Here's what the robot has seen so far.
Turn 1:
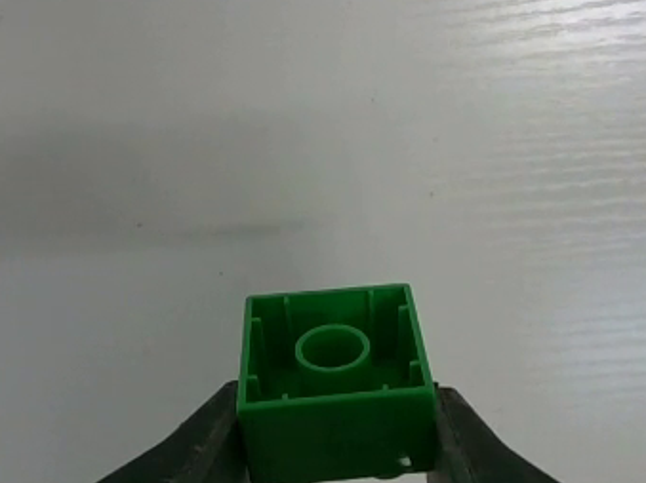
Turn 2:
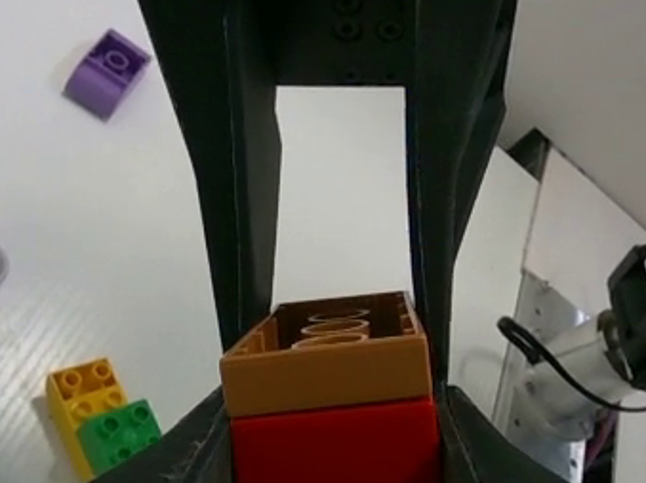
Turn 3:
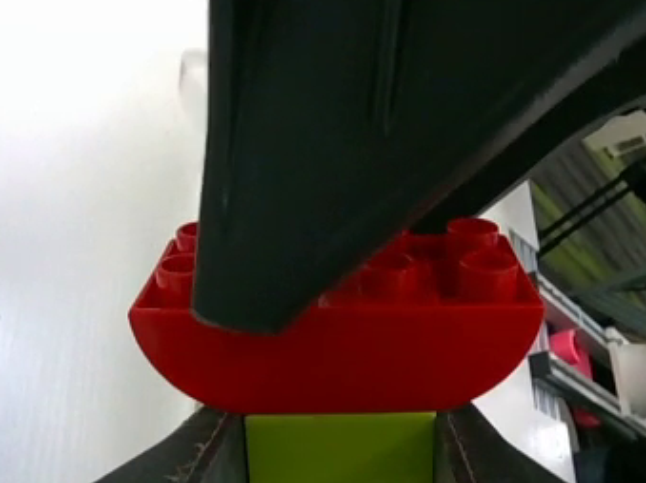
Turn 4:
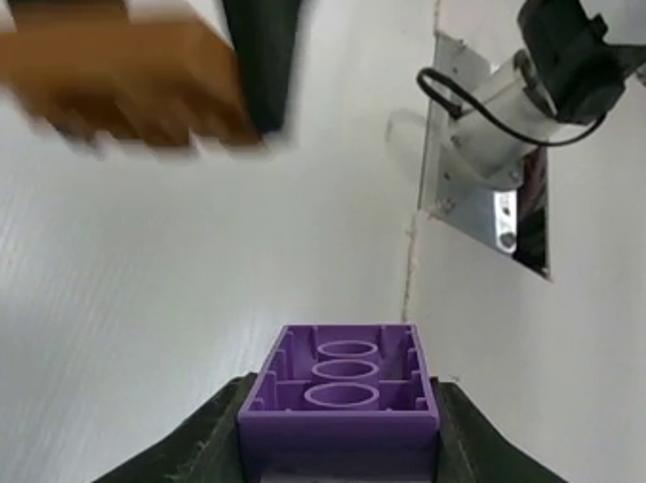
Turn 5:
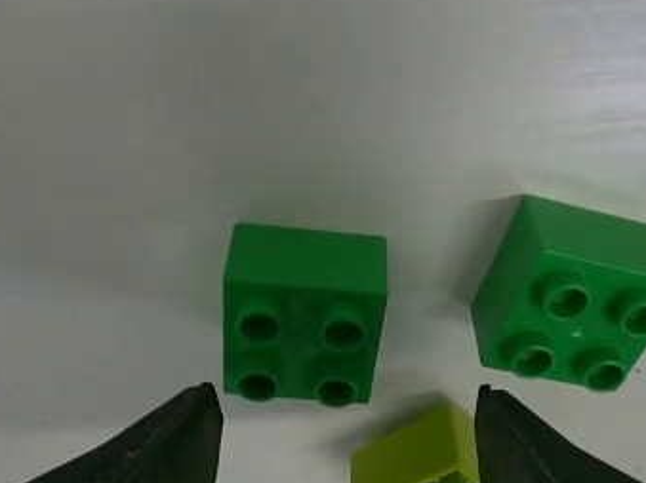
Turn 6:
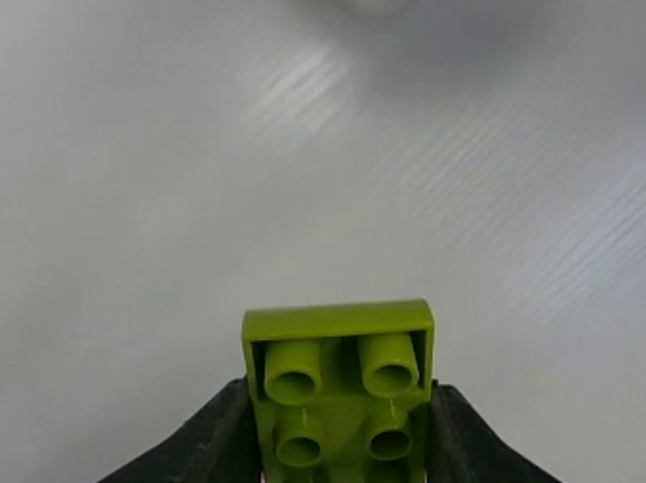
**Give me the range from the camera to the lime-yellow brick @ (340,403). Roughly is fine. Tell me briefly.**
Depth: 128 millimetres.

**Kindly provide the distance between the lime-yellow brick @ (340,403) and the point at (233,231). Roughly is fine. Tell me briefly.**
164 millimetres or so.

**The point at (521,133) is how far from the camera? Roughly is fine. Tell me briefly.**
It's about 295 millimetres away.

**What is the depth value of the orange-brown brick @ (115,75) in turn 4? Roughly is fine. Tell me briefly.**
The depth is 107 millimetres.

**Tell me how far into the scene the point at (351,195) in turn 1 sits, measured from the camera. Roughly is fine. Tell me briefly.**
Estimated at 192 millimetres.

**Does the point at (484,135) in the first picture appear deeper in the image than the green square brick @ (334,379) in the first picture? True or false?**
true

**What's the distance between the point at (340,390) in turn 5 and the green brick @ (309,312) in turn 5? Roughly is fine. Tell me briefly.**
I'd say 23 millimetres.

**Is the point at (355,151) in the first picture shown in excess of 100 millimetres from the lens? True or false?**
true

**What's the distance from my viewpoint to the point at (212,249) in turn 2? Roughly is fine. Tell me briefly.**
That's 142 millimetres.

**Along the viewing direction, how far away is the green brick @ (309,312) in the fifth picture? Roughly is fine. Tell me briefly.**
143 millimetres from the camera.

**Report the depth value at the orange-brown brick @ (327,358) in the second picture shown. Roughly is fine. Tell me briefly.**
Roughly 116 millimetres from the viewpoint.

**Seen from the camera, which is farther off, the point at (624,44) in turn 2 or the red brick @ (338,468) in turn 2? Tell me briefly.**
The more distant is the point at (624,44) in turn 2.

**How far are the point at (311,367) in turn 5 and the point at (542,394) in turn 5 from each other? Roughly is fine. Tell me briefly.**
I get 66 millimetres.

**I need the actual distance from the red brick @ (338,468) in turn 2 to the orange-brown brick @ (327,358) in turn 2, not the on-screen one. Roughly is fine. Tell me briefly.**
They're about 18 millimetres apart.

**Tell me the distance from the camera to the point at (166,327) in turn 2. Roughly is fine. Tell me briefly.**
Approximately 438 millimetres.

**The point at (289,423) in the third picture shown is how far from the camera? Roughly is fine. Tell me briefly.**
125 millimetres from the camera.

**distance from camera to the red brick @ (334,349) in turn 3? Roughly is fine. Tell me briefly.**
Somewhere near 116 millimetres.

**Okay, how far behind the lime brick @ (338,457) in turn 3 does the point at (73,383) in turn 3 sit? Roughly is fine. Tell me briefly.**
The point at (73,383) in turn 3 is 241 millimetres farther back.

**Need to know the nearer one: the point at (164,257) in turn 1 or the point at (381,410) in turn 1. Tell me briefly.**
The point at (381,410) in turn 1 is in front.

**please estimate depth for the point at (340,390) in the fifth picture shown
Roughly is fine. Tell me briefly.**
Roughly 156 millimetres from the viewpoint.

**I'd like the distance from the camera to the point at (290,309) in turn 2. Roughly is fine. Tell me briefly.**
Its depth is about 157 millimetres.

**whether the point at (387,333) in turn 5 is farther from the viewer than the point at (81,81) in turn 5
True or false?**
true

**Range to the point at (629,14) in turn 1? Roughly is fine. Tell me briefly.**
That's 175 millimetres.

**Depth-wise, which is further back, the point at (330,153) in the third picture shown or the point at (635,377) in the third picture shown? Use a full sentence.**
The point at (635,377) in the third picture shown sits farther back.

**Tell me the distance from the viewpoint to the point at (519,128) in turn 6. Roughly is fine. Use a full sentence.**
The camera is 295 millimetres from the point at (519,128) in turn 6.

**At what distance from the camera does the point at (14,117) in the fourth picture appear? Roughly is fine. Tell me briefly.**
I'd estimate 409 millimetres.

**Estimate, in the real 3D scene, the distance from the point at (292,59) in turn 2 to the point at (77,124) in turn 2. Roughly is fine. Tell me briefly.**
I'd say 331 millimetres.

